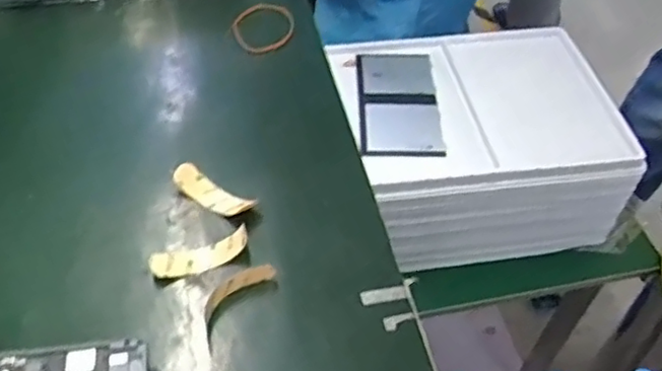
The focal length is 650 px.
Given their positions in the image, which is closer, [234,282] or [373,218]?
[234,282]

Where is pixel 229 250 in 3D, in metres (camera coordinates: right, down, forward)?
(-0.075, 0.049, 0.483)

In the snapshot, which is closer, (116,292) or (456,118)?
(116,292)

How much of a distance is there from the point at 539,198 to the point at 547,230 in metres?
0.071

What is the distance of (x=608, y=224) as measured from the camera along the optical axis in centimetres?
76.9

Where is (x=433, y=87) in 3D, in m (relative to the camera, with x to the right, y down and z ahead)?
(0.118, -0.113, 0.748)

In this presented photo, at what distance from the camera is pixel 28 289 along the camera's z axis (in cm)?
46.4

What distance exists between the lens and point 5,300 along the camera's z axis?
0.453m

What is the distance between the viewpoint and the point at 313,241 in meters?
0.510

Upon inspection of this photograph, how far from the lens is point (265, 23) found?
2.152 ft

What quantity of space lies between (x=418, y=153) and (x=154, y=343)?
34.7cm

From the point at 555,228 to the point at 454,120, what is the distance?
19.2cm

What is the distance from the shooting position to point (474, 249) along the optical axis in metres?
0.794

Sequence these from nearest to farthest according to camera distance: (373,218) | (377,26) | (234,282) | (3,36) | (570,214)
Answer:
1. (234,282)
2. (373,218)
3. (3,36)
4. (570,214)
5. (377,26)

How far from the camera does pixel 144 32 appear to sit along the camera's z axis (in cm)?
70.1

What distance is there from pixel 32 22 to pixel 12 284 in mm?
339

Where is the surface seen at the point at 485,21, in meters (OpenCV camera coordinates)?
(0.431, -0.457, 1.807)

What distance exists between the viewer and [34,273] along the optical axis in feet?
1.553

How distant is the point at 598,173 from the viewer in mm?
704

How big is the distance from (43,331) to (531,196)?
1.671 ft

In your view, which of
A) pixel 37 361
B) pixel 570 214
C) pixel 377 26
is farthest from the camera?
pixel 377 26

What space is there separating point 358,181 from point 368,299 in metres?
0.110

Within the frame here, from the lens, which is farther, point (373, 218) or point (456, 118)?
point (456, 118)
